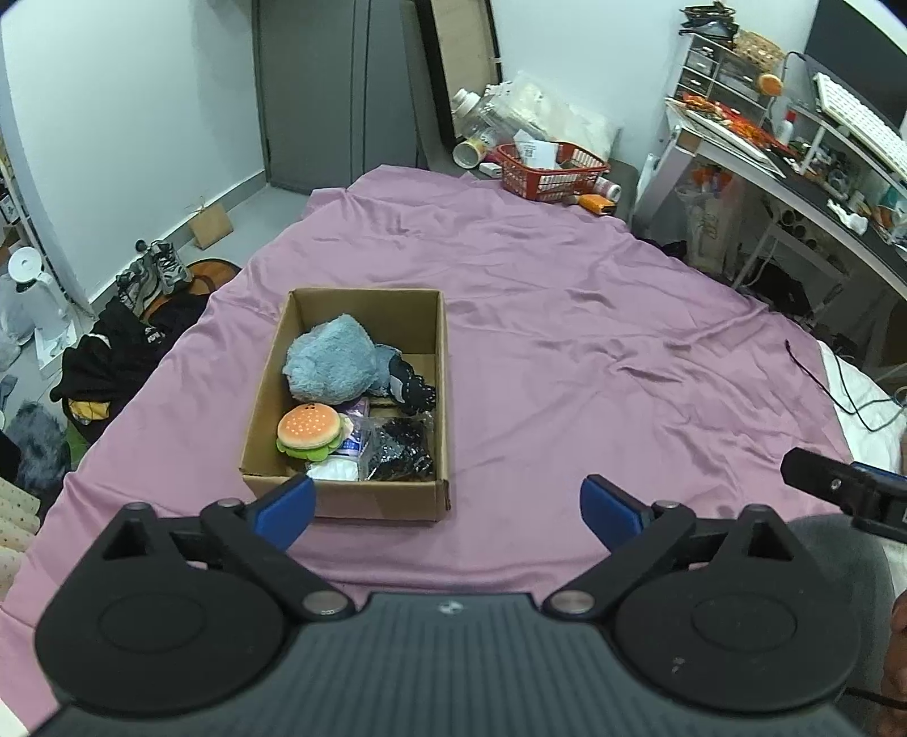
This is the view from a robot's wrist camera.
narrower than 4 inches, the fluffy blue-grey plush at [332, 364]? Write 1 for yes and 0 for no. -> 1
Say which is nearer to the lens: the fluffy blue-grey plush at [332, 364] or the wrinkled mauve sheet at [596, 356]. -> The fluffy blue-grey plush.
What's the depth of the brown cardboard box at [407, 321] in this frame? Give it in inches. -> It's roughly 16.3 inches from the lens.
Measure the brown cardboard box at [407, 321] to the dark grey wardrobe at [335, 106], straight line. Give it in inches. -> 46.5 inches or so.
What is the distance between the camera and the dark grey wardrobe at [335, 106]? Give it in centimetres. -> 116.2 centimetres, roughly.
